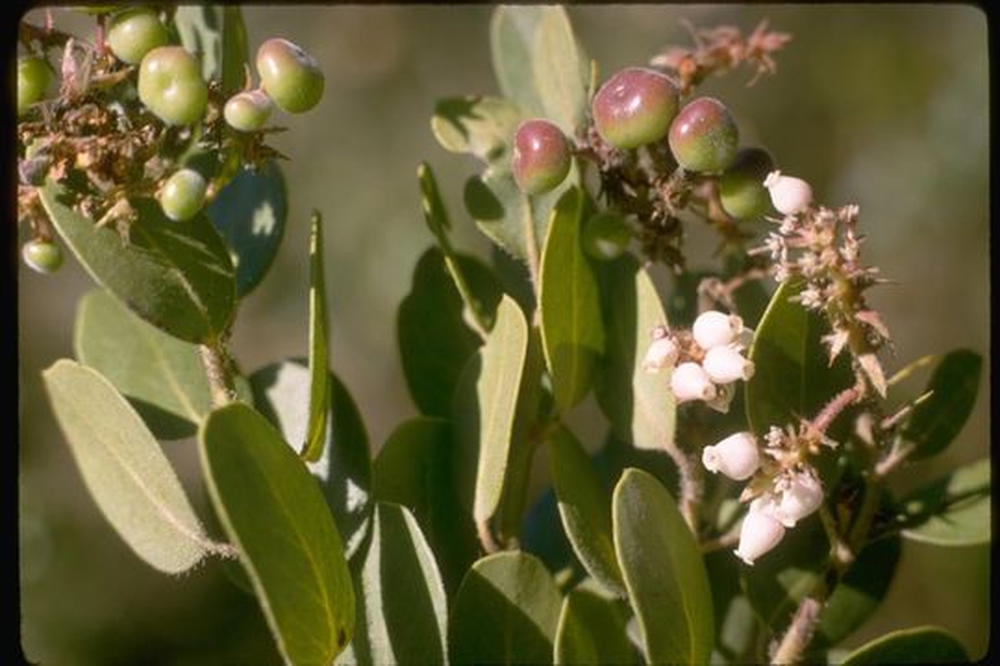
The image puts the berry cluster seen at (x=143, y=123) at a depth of 21.6 centimetres.
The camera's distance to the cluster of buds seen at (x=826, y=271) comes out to 20.5 centimetres.
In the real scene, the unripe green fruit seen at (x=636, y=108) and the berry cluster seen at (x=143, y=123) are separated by 5.1 centimetres, point to point.
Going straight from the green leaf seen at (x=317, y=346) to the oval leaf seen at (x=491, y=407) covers 2.1 centimetres.
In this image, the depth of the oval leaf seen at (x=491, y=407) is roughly 22.2 centimetres.
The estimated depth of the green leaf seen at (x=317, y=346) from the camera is 21.3 centimetres.
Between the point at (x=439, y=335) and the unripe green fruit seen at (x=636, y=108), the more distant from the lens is the point at (x=439, y=335).
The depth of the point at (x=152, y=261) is 21.7 centimetres.
